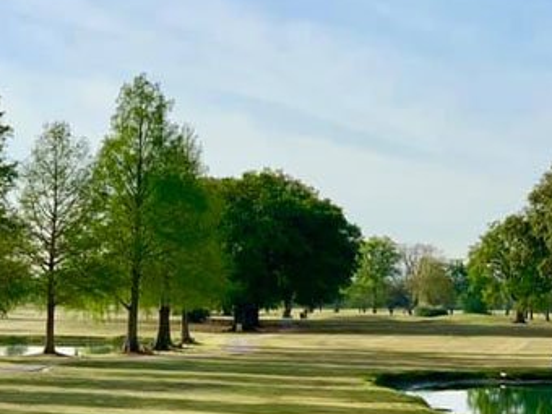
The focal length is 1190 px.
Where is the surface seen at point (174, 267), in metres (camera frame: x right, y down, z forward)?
(-6.53, 3.86, 76.37)

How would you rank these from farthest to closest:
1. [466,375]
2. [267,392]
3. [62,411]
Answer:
[466,375] > [267,392] > [62,411]

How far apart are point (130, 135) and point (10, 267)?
15187mm

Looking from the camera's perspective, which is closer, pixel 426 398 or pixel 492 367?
pixel 426 398

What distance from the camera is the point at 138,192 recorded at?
7521 centimetres

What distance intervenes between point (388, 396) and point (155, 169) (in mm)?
32307

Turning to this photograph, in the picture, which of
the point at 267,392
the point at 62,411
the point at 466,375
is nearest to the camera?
the point at 62,411

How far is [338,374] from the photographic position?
2375 inches

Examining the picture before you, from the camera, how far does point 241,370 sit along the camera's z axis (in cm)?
6070

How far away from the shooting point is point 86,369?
193 feet

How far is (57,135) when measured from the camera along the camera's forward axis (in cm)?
7187

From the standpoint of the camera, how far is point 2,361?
64.0 m

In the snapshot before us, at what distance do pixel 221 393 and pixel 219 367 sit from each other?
18392 mm

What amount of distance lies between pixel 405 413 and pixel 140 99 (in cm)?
4089

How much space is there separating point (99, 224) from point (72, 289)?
439 centimetres

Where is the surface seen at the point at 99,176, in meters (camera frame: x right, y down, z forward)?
(-11.04, -1.93, 74.45)

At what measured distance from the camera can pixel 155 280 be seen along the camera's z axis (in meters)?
77.7

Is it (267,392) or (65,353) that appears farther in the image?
(65,353)

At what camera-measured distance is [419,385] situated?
200 ft

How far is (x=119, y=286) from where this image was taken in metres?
74.4

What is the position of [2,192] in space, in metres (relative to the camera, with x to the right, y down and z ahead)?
(-14.55, -0.78, 62.91)

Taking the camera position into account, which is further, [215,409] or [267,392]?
[267,392]

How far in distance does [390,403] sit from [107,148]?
120 ft
